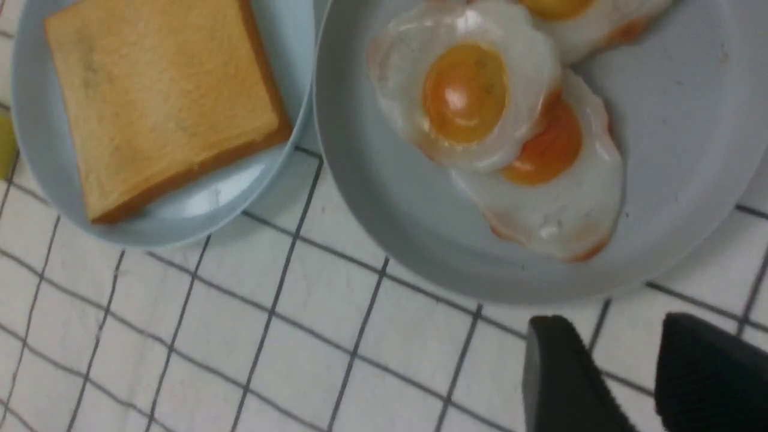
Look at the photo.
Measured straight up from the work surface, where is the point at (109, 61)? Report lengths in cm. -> 2.1 cm
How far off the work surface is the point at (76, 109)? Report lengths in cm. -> 2.1 cm
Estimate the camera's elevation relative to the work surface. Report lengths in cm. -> 25.3 cm
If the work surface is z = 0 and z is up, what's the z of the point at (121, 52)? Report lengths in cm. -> 2.1 cm
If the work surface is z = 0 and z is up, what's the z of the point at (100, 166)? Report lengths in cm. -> 2.2 cm
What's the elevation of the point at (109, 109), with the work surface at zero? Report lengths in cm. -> 2.2 cm
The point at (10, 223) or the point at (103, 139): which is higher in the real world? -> The point at (103, 139)
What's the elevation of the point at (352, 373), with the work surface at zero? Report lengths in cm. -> 0.0 cm
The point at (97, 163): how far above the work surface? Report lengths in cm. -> 2.2 cm
